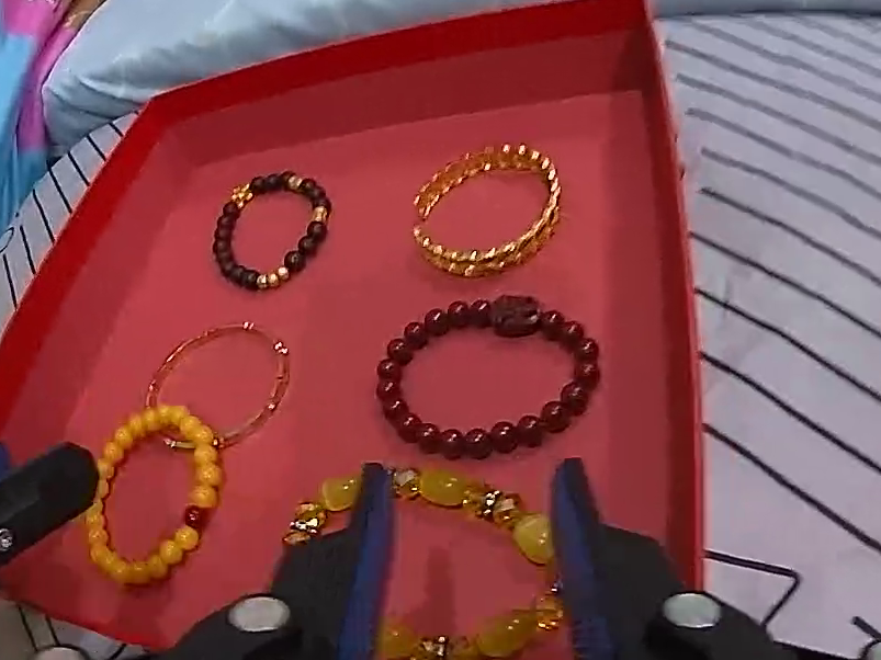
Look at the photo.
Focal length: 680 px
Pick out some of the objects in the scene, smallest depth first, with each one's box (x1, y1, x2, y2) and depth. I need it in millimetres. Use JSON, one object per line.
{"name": "yellow bead bracelet", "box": [84, 405, 224, 587], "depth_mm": 222}
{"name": "gold bracelet", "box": [413, 144, 562, 278], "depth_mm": 225}
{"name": "black bead bracelet", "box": [213, 171, 331, 291], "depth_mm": 259}

